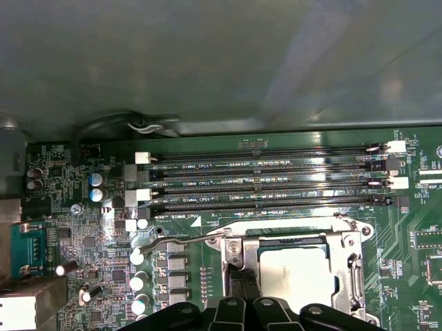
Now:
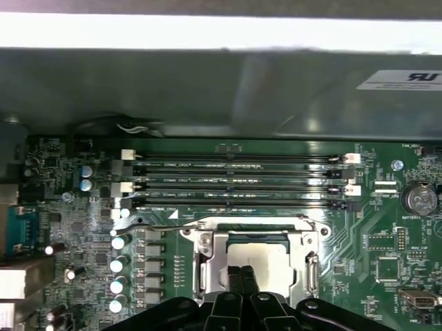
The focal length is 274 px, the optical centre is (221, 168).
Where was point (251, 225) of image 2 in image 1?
[283, 229]
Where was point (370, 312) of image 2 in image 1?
[424, 318]
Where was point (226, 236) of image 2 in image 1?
[257, 242]
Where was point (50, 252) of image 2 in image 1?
[62, 272]
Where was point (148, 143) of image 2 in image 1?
[162, 144]
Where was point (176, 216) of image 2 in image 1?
[199, 224]
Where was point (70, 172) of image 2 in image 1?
[78, 182]
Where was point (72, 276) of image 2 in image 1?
[88, 299]
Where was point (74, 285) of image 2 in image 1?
[90, 307]
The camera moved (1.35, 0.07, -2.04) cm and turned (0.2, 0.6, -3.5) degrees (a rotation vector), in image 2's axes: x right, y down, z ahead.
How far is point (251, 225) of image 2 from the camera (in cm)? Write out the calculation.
Same point in image 1: (283, 229)
Lens distortion: small
Corrected for the turn = (283, 229) rotated by (-0.2, -0.6, 3.5) degrees = (276, 233)
Disparity in x = 276 - 251 = 25 px
Pixels from centre = 276 - 221 = 55 px
Depth = (focal length × move right - pixels from centre × move ahead) / disparity = (274 × 1.35 - 55 × (-2.04)) / 25 = (369.9 - (-112.2)) / 25 = 482.1 / 25 = 19.3 cm
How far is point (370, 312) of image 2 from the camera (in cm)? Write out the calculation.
Same point in image 1: (424, 318)
Lens distortion: small
Corrected for the turn = (424, 318) rotated by (-0.2, -0.6, 3.5) degrees = (411, 330)
Disparity in x = 411 - 370 = 41 px
Pixels from centre = 411 - 221 = 190 px
Depth = (focal length × move right - pixels from centre × move ahead) / disparity = (274 × 1.35 - 190 × (-2.04)) / 41 = (369.9 - (-387.6)) / 41 = 757.5 / 41 = 18.5 cm
